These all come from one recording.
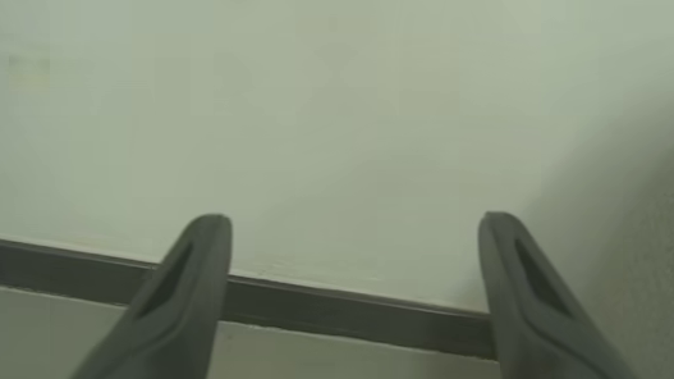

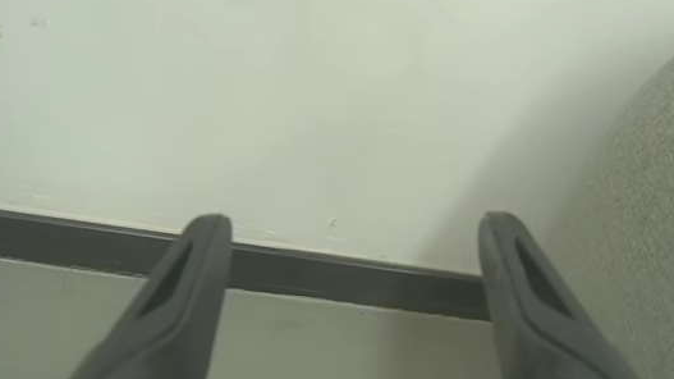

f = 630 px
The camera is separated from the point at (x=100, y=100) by 409 mm.
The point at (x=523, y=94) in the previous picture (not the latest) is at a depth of 357 mm.
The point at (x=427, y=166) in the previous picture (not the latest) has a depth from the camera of 395 mm.
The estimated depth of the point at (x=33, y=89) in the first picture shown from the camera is 405 mm.
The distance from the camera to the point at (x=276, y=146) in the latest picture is 418 mm.
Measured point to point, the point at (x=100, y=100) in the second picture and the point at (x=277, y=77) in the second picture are 118 mm apart.
